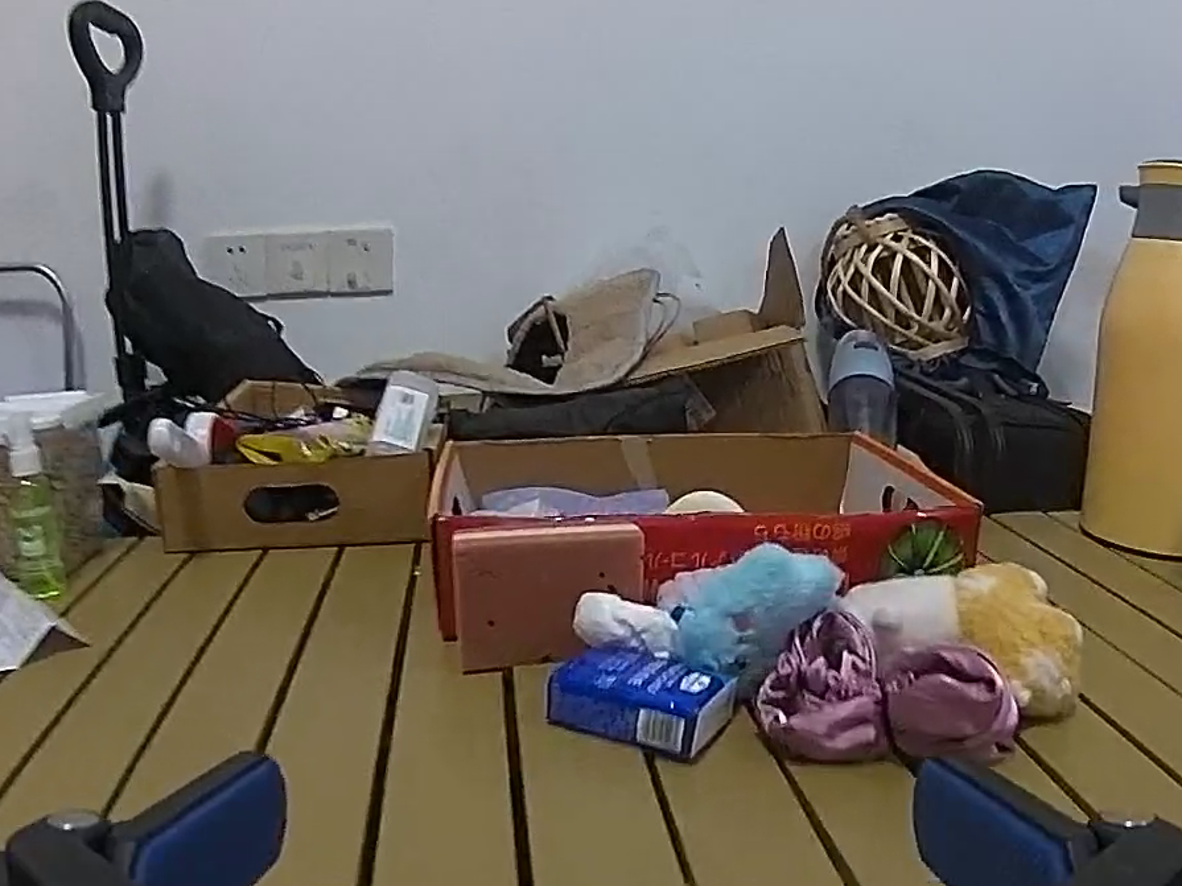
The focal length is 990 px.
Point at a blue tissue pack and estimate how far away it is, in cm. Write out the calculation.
Pixel: (647, 700)
Endpoints: (552, 674), (726, 723)
Size in the image = √((726 - 552)² + (723 - 674)²) = 181 px
Physical size ≈ 8.1 cm
Depth = focal length × physical size / size in the image = 990 × 8.1 / 181 = 44.3 cm
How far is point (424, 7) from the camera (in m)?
1.145
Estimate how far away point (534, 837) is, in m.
0.358
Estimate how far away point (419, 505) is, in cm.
71.5
